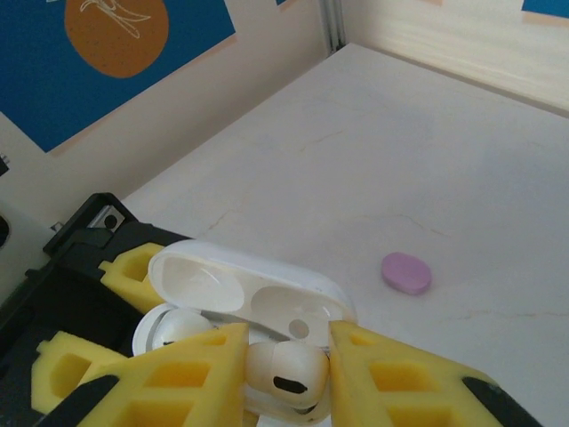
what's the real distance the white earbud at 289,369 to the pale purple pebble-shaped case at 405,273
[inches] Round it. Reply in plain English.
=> ~15 in
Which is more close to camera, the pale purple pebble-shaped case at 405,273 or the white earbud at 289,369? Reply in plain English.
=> Pretty sure it's the white earbud.
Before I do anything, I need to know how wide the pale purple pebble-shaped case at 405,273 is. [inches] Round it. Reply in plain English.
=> I'd say 2 in.
